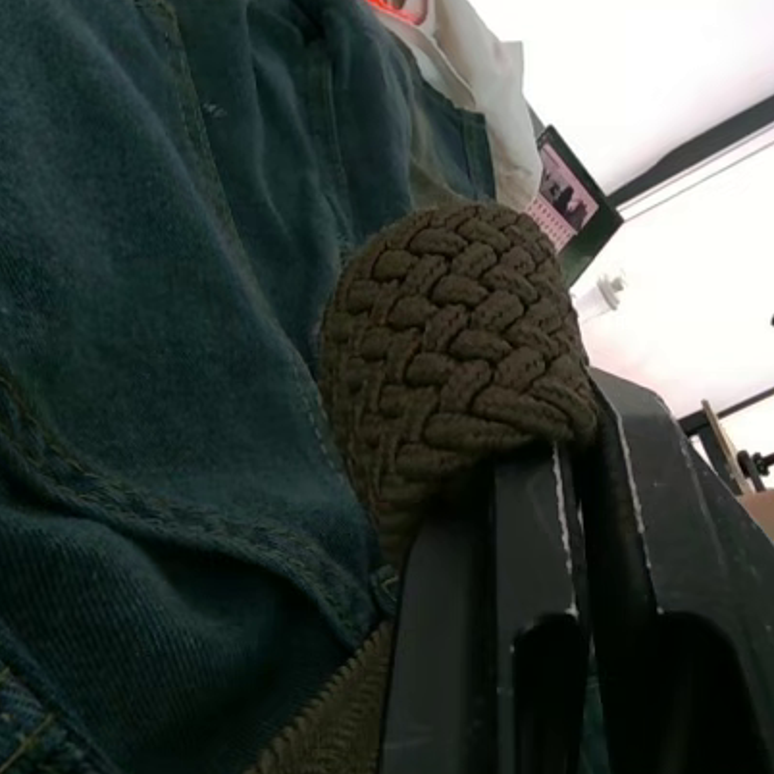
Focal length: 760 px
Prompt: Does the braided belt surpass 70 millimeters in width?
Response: no

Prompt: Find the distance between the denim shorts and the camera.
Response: 145 millimeters

